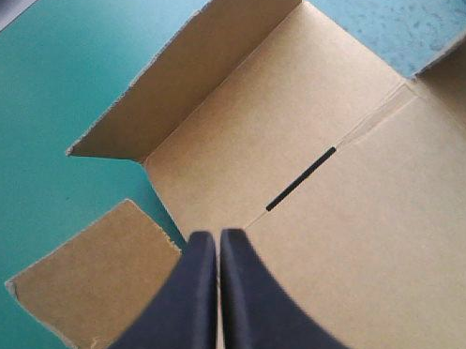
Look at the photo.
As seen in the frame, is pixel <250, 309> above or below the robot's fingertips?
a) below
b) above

a) below

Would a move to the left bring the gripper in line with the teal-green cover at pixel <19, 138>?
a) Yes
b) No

a) Yes

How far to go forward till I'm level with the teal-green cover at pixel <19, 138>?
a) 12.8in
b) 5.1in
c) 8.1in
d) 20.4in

a) 12.8in

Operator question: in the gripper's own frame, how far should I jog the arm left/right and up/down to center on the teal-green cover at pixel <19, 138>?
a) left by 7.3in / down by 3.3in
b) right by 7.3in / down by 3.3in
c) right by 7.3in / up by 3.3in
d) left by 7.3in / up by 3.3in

a) left by 7.3in / down by 3.3in

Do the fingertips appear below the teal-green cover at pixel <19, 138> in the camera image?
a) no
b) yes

b) yes

